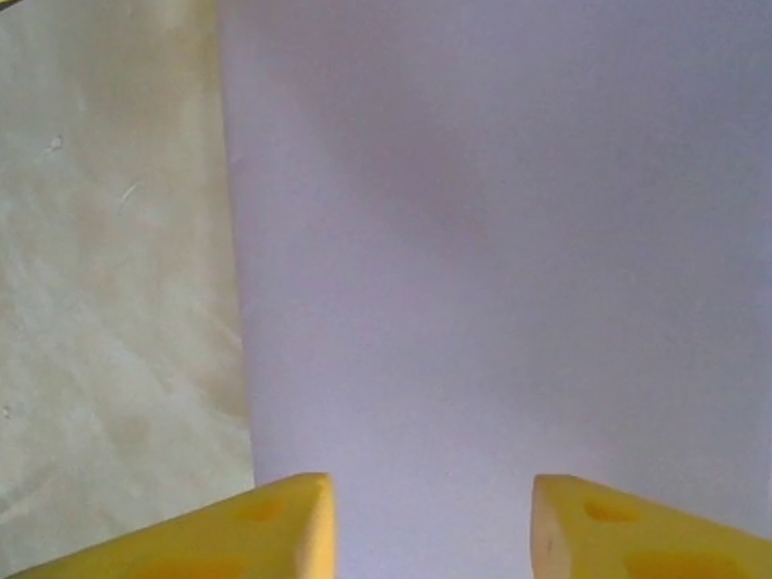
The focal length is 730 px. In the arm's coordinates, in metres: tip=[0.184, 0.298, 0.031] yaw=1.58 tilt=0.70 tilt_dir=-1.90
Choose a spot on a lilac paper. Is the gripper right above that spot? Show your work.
Lilac paper: at (510, 8)
Where the gripper would land: (525, 441)
Gap right in the image ≈ -0.004 m
Gap up in the image ≈ 0.064 m
Image right, in the arm's axes = (cos(yaw), sin(yaw)) = (cos(1.58), sin(1.58)) = (-0.009, 1.000)
Image up, in the arm's axes = (-sin(yaw), cos(yaw)) = (-1.000, -0.009)
Move = gap right · image right + gap up · image up = -0.004 · (-0.009, 1.000) + 0.064 · (-1.000, -0.009) = (-0.064, -0.005) m
New position = tip + move = (0.184, 0.298) + (-0.064, -0.005) = (0.120, 0.293) m
Distance to move = √((-0.064)² + (-0.005)²) = 0.064 m
Lined up (within 0.02 m)? 0.064 ≥ 0.02, so no
